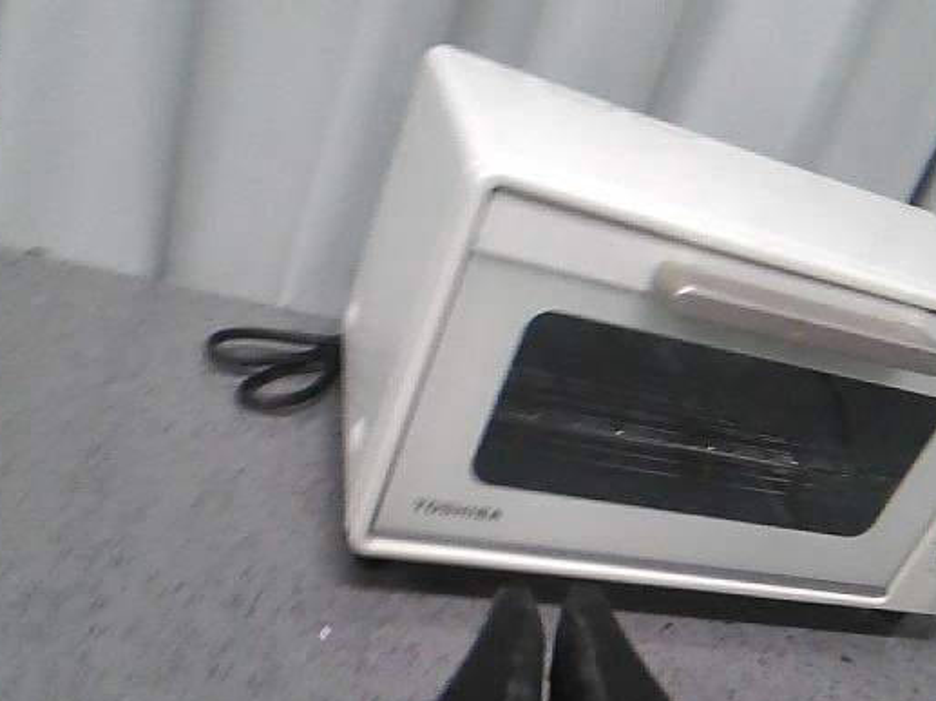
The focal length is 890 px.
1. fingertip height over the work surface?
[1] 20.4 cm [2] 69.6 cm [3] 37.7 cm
[1] 20.4 cm
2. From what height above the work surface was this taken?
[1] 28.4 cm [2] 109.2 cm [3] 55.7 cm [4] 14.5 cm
[1] 28.4 cm
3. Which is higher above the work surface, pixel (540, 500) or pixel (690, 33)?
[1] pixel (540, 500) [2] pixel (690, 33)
[2] pixel (690, 33)
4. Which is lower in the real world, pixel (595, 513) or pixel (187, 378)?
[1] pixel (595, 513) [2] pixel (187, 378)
[2] pixel (187, 378)
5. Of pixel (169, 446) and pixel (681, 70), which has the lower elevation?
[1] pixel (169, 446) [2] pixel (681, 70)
[1] pixel (169, 446)
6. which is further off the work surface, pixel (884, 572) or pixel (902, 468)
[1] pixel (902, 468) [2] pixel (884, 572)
[1] pixel (902, 468)
